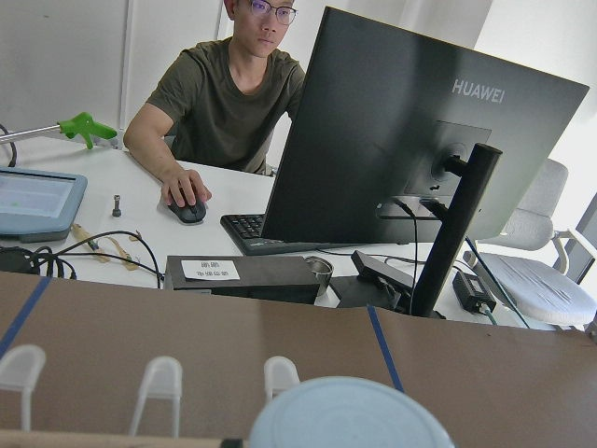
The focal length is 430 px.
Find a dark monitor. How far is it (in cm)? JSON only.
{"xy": [396, 100], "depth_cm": 56.8}
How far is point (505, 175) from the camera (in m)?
0.752
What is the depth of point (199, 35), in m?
2.123
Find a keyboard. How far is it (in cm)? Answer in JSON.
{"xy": [243, 228], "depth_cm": 88.4}
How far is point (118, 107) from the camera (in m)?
2.221
